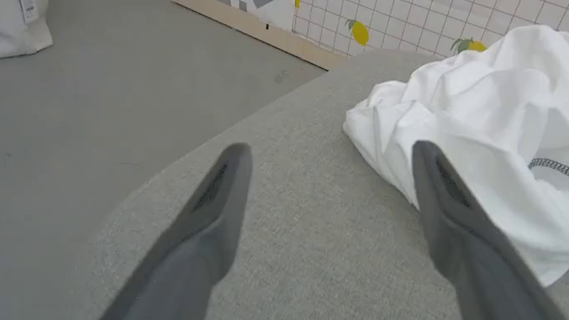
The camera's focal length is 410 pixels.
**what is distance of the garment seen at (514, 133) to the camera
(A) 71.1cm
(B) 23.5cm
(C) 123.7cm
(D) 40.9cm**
(B)

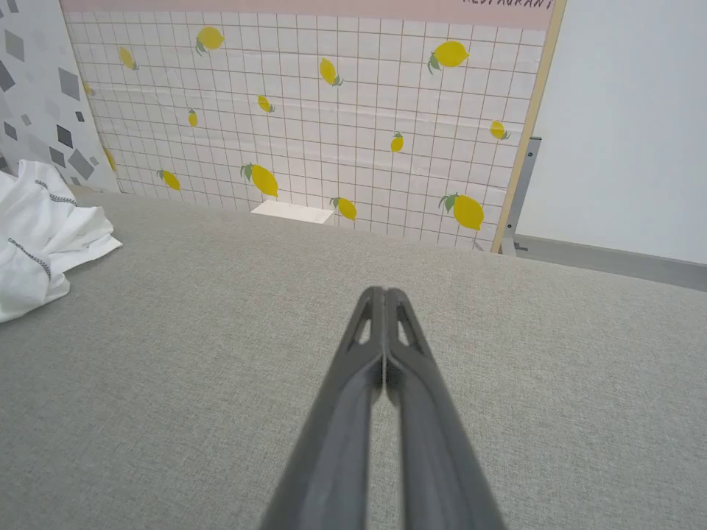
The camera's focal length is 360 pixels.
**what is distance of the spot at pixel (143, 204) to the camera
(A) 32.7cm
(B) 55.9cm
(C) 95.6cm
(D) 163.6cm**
(B)

